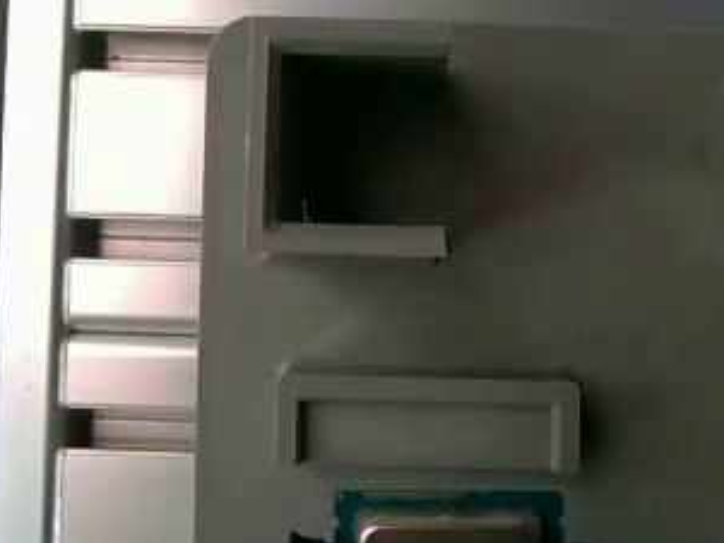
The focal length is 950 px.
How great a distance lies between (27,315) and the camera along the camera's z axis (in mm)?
204

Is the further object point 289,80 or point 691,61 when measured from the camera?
point 691,61

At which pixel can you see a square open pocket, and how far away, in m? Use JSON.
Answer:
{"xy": [357, 154], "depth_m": 0.193}

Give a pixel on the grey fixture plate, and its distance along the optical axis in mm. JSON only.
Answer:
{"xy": [710, 337], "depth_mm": 193}

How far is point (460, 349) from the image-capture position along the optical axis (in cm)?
19.5

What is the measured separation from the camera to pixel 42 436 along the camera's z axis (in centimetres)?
20.5

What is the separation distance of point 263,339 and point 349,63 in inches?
2.42

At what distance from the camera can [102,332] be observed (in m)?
0.20

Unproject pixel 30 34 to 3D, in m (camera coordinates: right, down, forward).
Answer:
(-0.071, -0.050, 0.201)

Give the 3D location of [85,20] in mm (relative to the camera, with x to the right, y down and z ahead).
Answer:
(-59, -53, 200)

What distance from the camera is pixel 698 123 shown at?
0.628 feet

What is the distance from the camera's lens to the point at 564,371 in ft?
0.64

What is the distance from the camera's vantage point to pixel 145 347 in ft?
0.67

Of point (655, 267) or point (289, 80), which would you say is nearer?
point (289, 80)

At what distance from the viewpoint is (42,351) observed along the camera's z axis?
0.20 meters

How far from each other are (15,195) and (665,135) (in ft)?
0.45

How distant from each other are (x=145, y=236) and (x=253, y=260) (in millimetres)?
27

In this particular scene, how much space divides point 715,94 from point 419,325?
0.08 m
